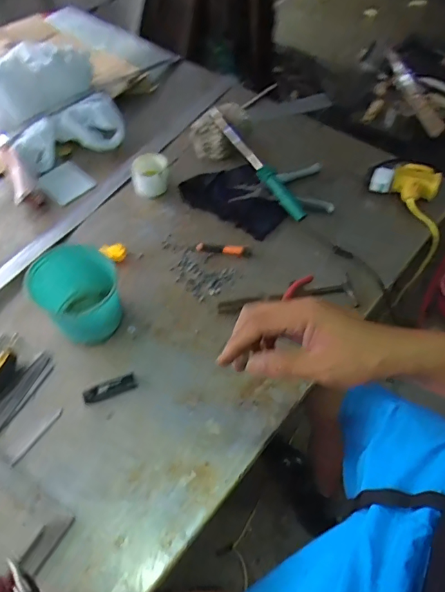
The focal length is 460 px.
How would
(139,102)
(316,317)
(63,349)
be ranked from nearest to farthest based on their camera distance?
(316,317) → (63,349) → (139,102)

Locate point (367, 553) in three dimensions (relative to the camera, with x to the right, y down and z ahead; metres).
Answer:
(0.156, 0.278, 0.496)

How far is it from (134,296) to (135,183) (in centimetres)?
25.3

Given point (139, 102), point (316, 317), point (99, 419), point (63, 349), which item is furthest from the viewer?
point (139, 102)

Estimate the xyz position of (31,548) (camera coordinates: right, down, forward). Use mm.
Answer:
(-226, 299, 545)

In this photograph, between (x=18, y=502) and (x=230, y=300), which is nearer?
(x=18, y=502)

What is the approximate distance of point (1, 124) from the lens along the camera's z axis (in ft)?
2.958

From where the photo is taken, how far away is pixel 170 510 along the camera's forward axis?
22.84 inches

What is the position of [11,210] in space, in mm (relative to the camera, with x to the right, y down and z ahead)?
(-398, -162, 867)

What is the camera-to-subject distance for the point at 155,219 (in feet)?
2.803

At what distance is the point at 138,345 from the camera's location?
0.708 meters

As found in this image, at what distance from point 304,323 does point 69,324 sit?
424mm

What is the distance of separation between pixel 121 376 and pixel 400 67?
1141 mm

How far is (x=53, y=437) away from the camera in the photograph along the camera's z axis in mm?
625

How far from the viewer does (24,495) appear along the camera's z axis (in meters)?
0.598

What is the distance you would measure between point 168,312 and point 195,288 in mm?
61

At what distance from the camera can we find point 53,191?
0.892 metres

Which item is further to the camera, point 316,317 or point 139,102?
point 139,102

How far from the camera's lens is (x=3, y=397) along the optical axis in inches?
26.20

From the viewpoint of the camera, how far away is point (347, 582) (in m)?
0.499

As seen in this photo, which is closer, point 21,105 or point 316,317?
point 316,317

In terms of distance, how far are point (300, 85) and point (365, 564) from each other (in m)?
2.461

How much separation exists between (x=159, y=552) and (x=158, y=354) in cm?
26.5
